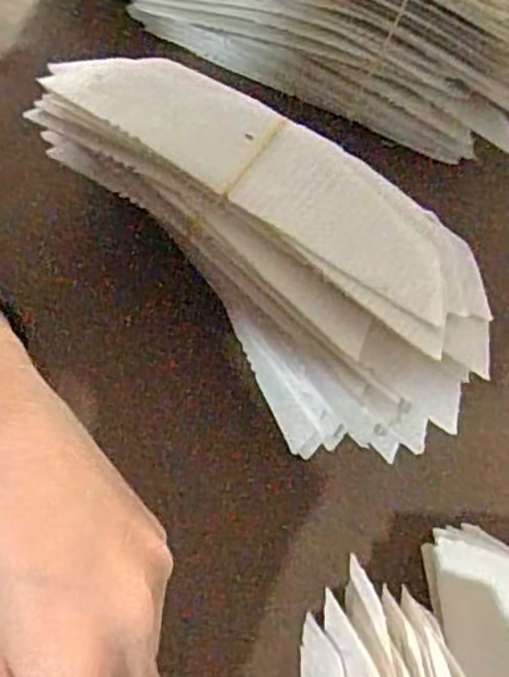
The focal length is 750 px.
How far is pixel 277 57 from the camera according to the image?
394 millimetres

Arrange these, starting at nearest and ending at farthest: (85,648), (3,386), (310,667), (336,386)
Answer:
(85,648)
(3,386)
(310,667)
(336,386)

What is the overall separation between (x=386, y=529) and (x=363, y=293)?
0.344 feet

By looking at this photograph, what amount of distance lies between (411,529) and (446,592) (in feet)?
0.110

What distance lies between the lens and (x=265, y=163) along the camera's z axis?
0.300 meters

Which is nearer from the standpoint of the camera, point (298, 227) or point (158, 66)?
point (298, 227)

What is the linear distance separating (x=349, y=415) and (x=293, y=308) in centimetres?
5.4

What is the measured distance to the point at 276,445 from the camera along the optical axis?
1.090ft

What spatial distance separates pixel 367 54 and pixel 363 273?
0.481 feet

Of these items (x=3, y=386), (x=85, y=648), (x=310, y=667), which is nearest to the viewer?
(x=85, y=648)

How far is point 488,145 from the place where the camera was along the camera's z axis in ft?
1.238

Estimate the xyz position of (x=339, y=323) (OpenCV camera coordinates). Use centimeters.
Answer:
(3.3, -0.6, 28.7)

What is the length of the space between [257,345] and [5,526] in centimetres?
14.8

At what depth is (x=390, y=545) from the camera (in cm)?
31.7

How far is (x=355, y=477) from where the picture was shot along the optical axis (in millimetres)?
328

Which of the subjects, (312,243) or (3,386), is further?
(312,243)

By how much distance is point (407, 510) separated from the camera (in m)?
0.324

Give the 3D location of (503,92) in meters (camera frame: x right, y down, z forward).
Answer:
(0.126, -0.126, 0.376)

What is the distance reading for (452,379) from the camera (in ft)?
0.951

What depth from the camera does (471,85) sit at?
0.375 m

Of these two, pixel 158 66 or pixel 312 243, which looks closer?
pixel 312 243

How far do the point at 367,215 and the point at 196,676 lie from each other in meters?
0.194

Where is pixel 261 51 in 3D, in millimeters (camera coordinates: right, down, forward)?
(4, -155, 395)
